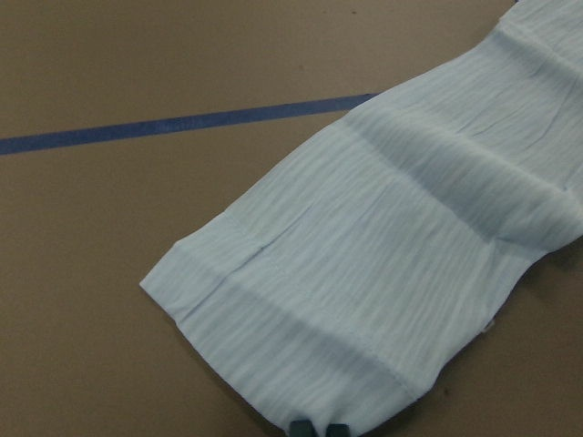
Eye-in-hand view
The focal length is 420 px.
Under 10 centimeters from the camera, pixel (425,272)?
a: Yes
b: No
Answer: b
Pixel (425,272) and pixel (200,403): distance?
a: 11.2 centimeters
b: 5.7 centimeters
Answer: a
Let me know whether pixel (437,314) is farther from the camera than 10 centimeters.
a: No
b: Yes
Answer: b
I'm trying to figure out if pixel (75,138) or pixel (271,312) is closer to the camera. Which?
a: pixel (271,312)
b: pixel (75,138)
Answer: a
